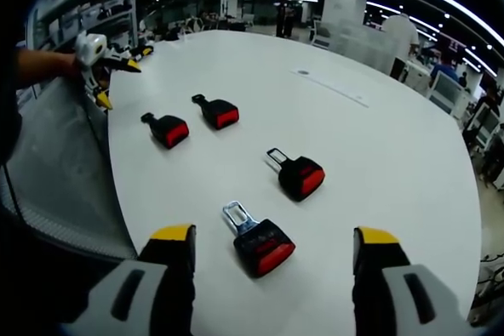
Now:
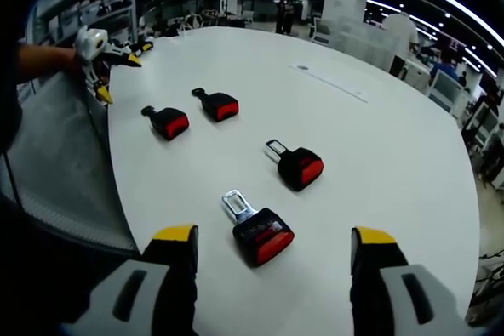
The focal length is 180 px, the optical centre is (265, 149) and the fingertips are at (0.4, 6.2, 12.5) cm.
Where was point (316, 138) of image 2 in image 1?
[317, 145]
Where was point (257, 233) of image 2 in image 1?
[258, 245]
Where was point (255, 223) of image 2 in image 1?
[256, 234]
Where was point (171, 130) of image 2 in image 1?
[171, 138]
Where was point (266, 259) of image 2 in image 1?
[267, 269]
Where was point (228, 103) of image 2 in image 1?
[228, 110]
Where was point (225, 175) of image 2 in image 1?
[225, 184]
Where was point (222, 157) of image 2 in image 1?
[222, 166]
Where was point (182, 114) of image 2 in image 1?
[182, 122]
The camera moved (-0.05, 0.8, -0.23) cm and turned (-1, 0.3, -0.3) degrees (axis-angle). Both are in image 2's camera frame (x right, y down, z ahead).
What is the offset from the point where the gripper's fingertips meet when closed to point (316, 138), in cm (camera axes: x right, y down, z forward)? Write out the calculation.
Match in image 1: (317, 145)
Lens distortion: small
Without the rotation = (317, 145) rotated by (1, -0.3, 0.3) degrees = (316, 142)
Shift in y = 142 - 138 = 4 px, too small to triangulate
Depth ≈ 30.4 cm
Right of the camera ≈ 8.8 cm
Down from the camera ≈ -2.0 cm
From the fingertips = (right, down, depth) - fingertips = (8.8, -2.0, 30.4) - (0.4, 6.2, 12.5) = (8.4, -8.2, 17.9) cm
Between the fingers? no
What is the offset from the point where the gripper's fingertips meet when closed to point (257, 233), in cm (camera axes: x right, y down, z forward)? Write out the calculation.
Match in image 1: (258, 245)
Lens distortion: too large to triangulate
Depth ≈ 15.6 cm
Right of the camera ≈ -0.7 cm
Down from the camera ≈ 7.9 cm
From the fingertips = (right, down, depth) - fingertips = (-0.7, 7.9, 15.6) - (0.4, 6.2, 12.5) = (-1.1, 1.7, 3.1) cm
Between the fingers? no
